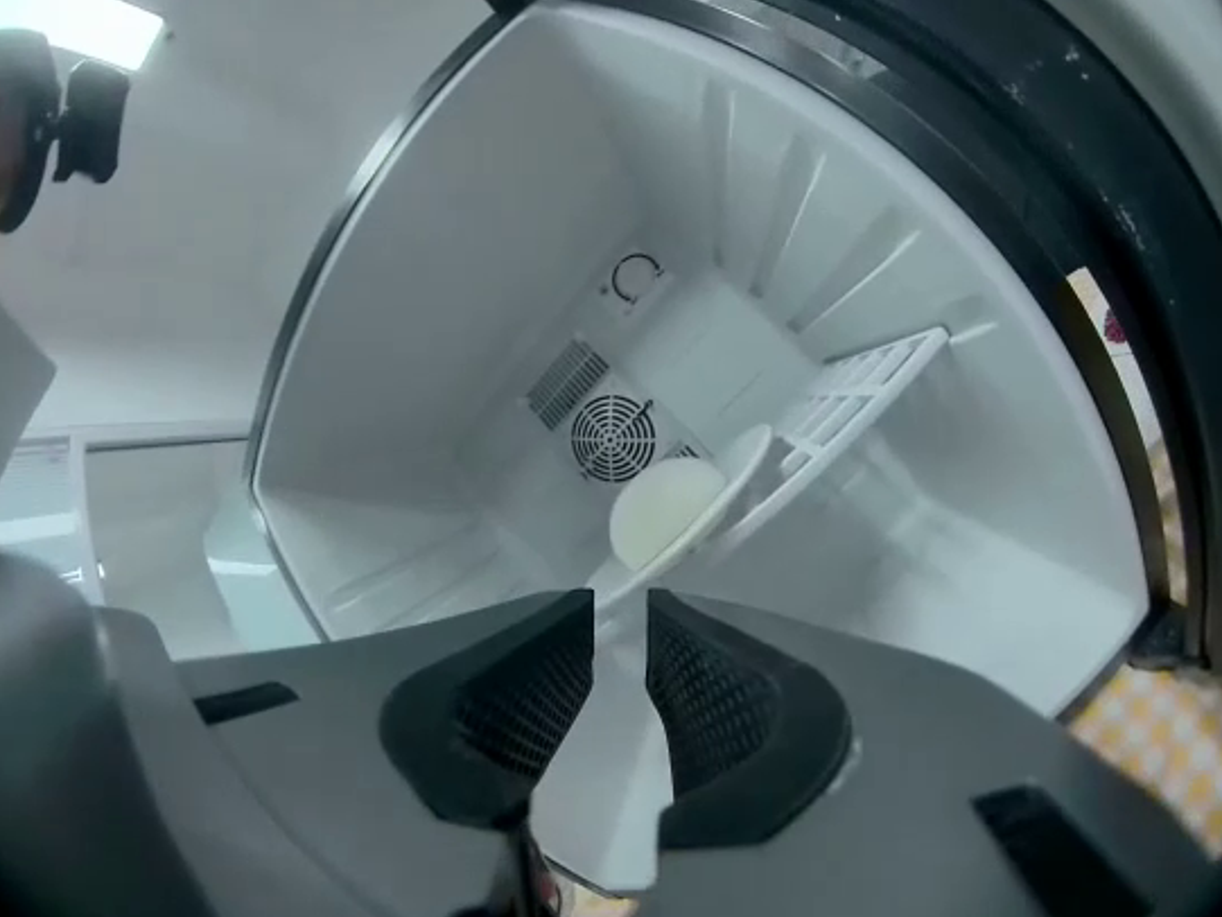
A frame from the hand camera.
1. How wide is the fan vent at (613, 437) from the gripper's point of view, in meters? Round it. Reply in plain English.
The fan vent at (613, 437) measures 0.08 meters across.
